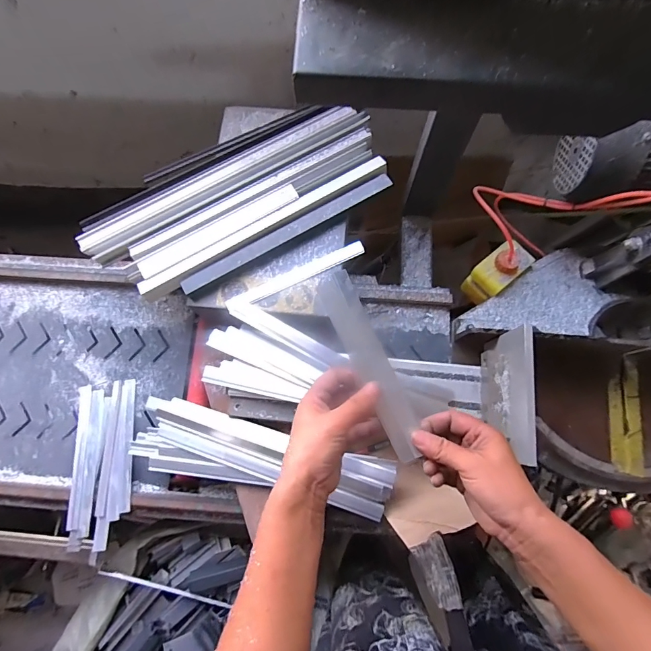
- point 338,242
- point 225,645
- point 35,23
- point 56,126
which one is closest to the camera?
point 225,645

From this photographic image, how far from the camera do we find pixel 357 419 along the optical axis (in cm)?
38.0

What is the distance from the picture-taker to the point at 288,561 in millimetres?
340

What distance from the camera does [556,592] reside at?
0.326 meters

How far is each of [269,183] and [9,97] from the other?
0.775 metres

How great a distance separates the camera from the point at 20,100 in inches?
37.48

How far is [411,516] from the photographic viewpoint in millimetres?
551

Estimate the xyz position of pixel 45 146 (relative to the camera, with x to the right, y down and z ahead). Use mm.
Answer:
(-775, -496, 1117)

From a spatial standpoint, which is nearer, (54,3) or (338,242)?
(338,242)

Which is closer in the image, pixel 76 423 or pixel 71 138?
pixel 76 423

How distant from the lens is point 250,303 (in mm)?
584

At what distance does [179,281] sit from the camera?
1.941ft

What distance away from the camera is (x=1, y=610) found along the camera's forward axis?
1183 millimetres

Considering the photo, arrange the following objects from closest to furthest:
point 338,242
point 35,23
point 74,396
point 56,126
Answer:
point 338,242
point 74,396
point 35,23
point 56,126

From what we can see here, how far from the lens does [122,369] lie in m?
0.691

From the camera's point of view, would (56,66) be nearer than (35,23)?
No

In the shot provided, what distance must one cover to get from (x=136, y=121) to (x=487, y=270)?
926 millimetres

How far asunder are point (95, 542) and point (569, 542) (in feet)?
2.080

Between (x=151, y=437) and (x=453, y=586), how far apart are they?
45.8cm

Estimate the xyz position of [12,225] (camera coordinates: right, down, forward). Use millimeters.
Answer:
(-1058, -340, 1366)

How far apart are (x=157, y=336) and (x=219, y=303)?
0.184 meters

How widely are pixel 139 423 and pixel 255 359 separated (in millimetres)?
241

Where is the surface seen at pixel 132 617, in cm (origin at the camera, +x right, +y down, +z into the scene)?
(-31.7, 47.9, 65.8)
